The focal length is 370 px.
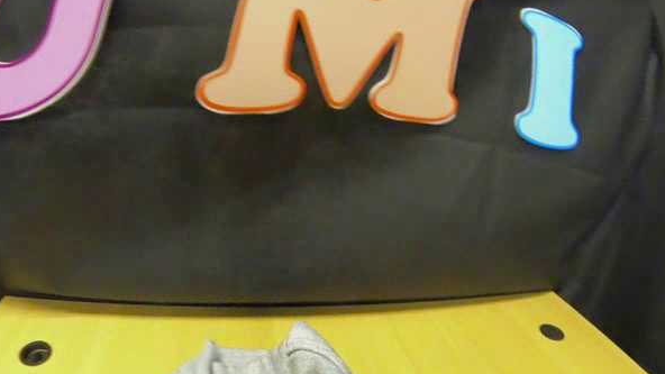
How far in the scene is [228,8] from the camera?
0.33 meters

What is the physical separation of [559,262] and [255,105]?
637 millimetres

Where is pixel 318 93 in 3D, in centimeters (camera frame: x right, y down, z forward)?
(-1.6, -12.2, 39.8)

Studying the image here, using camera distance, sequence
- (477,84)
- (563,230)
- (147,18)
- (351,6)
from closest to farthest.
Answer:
1. (147,18)
2. (351,6)
3. (477,84)
4. (563,230)

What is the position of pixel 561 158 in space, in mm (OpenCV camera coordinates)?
(393, -75, 536)

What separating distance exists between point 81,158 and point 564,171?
0.71 meters

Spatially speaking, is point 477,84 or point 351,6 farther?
point 477,84

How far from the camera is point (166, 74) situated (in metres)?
0.33

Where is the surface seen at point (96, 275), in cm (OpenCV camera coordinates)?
(-31.7, 11.8, 39.1)

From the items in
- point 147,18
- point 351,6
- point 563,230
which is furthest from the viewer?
point 563,230

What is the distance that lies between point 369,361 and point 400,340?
6.8cm

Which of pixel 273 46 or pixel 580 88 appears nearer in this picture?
pixel 273 46

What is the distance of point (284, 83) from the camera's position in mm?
381

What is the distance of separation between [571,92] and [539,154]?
0.15m

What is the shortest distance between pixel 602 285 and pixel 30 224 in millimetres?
1006

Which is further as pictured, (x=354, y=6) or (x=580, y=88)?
(x=580, y=88)

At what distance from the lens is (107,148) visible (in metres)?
0.34

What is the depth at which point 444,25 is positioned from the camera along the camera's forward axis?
41.7 cm

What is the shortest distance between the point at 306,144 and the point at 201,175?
128 mm

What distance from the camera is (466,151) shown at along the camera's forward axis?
48.6 cm

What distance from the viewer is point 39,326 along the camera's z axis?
340 millimetres

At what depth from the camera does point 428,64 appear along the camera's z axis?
0.43 metres

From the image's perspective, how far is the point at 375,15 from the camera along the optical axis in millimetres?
385
